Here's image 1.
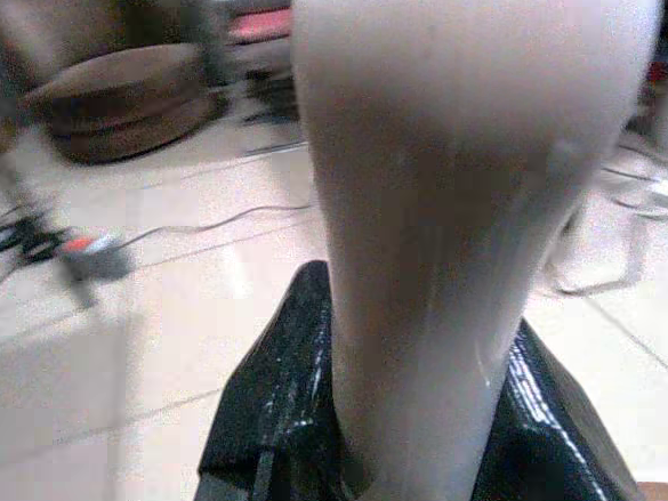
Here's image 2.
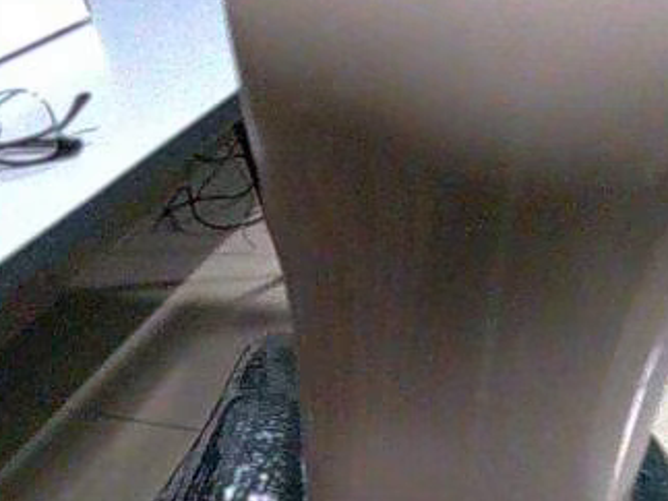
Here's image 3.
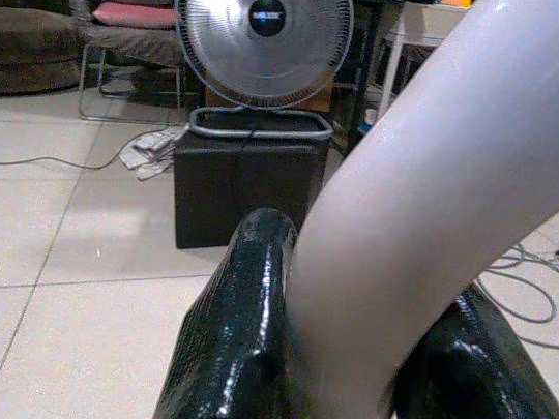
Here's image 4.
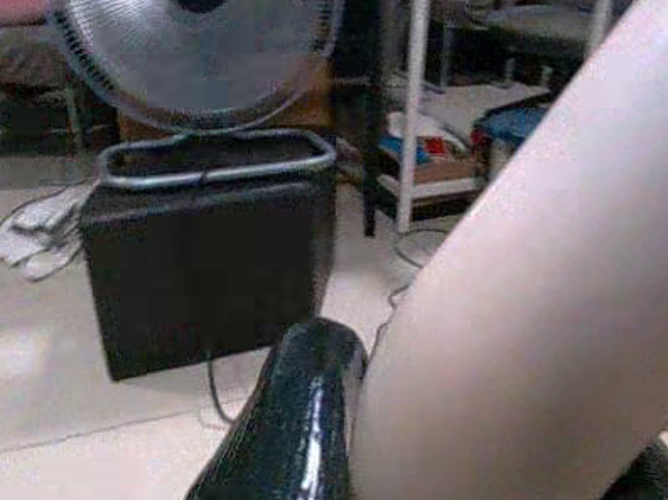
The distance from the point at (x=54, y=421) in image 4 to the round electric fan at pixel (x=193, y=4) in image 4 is 63.2 cm.
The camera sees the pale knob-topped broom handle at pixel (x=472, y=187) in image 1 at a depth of 5.0 cm.
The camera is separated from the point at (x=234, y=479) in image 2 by 6.3 cm.
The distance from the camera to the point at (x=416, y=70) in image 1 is 4.6 cm.
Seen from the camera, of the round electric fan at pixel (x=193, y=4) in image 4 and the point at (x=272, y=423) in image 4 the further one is the round electric fan at pixel (x=193, y=4) in image 4.
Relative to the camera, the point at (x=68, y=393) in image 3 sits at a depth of 76.9 cm.
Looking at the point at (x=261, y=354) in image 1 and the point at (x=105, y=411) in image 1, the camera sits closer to the point at (x=261, y=354) in image 1.
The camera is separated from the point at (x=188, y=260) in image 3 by 106.2 cm.
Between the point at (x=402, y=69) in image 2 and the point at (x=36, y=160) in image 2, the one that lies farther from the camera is the point at (x=36, y=160) in image 2.
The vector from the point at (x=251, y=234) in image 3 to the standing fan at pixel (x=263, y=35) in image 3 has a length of 98.8 cm.
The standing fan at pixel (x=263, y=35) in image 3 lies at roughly 97.1 cm from the camera.
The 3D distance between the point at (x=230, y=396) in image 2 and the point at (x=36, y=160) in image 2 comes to 47.9 cm.
